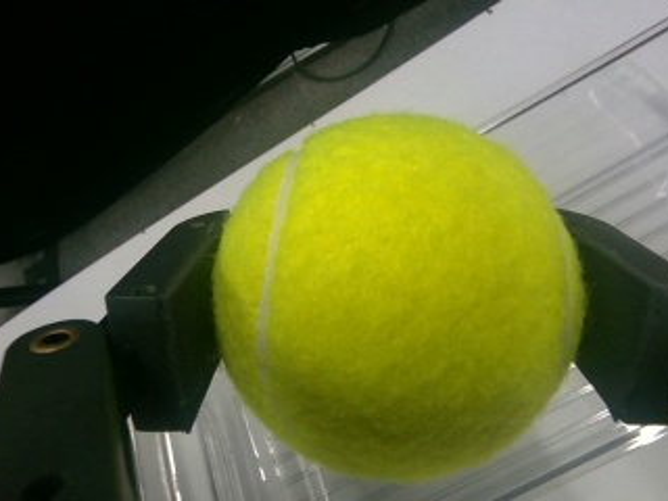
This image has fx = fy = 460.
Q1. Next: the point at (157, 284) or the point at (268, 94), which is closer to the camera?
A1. point at (157, 284)

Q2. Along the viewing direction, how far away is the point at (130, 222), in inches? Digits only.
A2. 49.8

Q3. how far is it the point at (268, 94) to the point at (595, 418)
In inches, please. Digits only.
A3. 48.7

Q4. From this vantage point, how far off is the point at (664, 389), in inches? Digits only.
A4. 2.8

